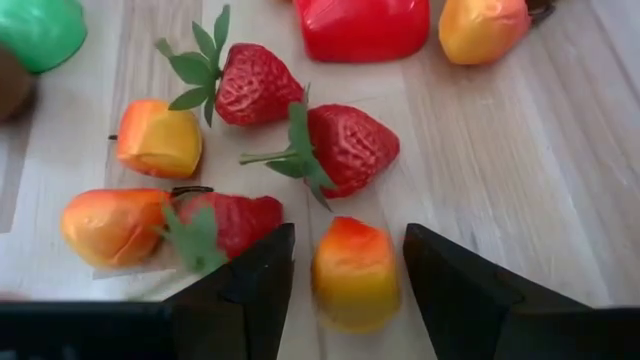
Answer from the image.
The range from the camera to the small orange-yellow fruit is 87mm.
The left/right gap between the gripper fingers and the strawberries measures 5mm left.
